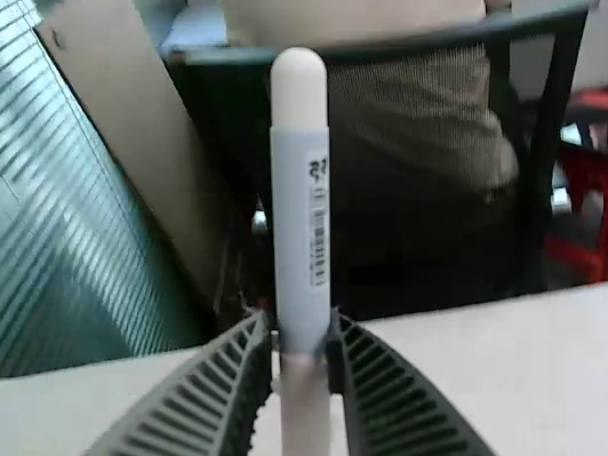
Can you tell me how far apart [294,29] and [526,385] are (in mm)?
509

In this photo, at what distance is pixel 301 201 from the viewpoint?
0.122 meters

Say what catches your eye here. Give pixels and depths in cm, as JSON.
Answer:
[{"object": "white pen", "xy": [297, 184], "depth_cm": 12.1}, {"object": "white round-capped stick", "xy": [297, 218], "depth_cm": 12.3}]

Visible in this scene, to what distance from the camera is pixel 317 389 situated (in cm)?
13.3

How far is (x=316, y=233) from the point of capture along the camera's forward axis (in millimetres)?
124

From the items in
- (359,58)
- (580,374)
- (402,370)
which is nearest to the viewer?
(402,370)

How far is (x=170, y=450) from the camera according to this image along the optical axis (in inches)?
3.39

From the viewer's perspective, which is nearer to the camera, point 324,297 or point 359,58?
point 324,297

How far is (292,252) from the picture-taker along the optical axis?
12.5cm

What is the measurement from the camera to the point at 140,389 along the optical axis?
0.502 meters

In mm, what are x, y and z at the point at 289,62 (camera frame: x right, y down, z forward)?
(-3, -37, 115)

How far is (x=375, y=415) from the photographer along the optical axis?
0.099m

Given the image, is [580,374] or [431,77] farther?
[431,77]

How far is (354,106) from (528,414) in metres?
0.417

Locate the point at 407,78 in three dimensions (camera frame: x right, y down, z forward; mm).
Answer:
(131, -189, 657)

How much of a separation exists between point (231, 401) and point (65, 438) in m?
0.456

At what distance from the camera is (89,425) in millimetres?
483

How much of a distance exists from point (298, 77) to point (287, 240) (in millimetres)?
38
